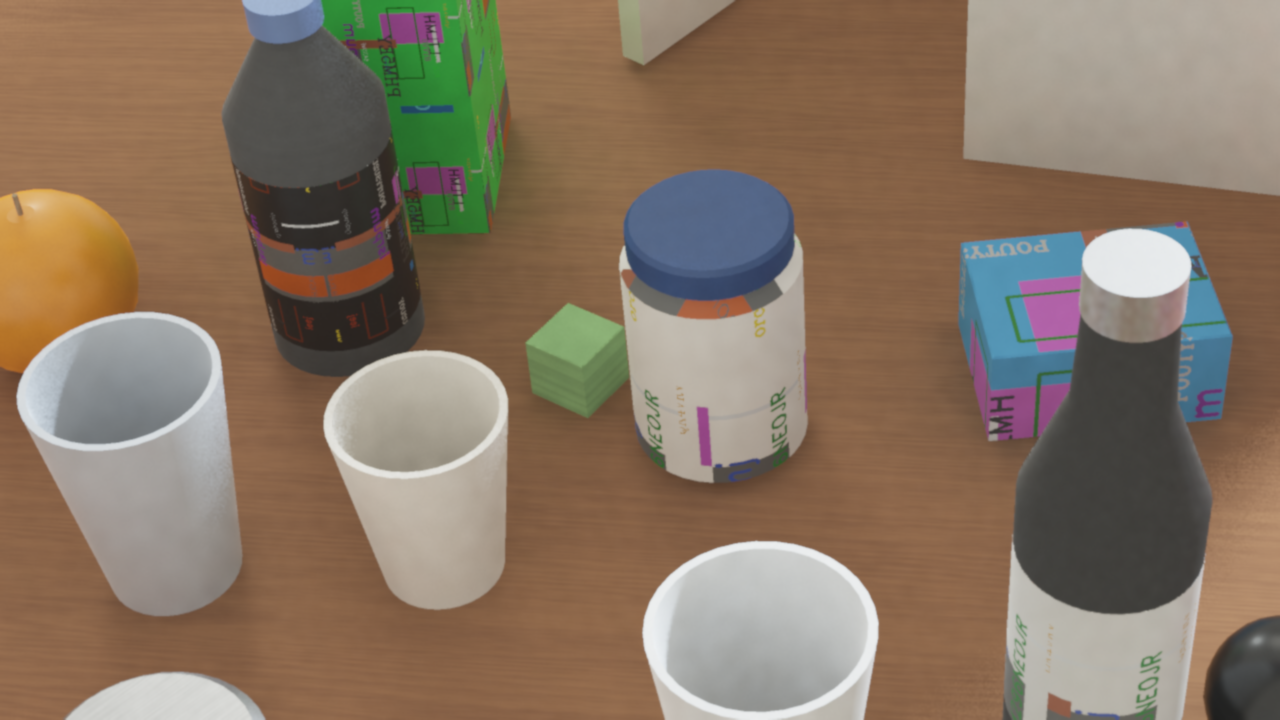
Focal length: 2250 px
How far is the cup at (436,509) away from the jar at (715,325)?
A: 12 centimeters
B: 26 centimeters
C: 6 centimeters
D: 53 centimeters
A

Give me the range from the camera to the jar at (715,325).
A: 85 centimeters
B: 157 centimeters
A

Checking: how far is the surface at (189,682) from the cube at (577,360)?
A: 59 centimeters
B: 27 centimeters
B

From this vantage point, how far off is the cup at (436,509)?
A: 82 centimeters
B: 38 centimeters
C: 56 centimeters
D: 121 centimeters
A

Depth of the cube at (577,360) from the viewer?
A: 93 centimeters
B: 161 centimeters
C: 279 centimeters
A

